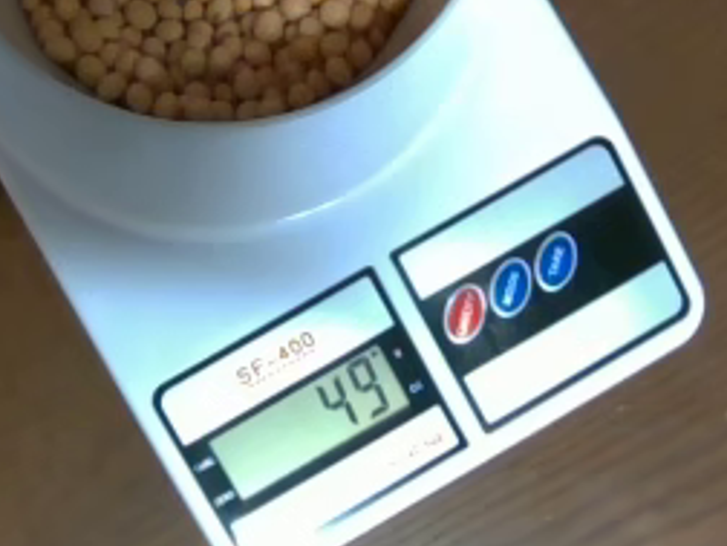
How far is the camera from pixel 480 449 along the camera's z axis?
25.6 cm

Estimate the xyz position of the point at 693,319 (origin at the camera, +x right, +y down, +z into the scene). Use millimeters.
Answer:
(90, 13, 269)

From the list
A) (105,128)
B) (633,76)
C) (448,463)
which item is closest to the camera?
(105,128)

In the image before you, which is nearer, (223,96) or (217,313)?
(223,96)

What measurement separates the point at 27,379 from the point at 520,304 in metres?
0.138

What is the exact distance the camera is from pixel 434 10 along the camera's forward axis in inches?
8.11

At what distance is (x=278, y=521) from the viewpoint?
0.800 feet

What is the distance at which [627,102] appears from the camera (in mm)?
291

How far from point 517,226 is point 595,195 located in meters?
0.023

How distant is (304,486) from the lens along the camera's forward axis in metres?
0.246

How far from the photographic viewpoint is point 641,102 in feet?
0.956

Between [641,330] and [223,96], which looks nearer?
[223,96]

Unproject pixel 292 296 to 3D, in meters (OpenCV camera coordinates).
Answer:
(-0.019, 0.006, 0.246)

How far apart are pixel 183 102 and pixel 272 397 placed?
8.0 cm

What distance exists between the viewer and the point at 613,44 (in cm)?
29.2

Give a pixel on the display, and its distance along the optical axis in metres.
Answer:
(324, 414), 0.248 metres

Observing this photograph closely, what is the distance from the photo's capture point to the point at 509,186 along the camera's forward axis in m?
0.260

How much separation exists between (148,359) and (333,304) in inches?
1.99
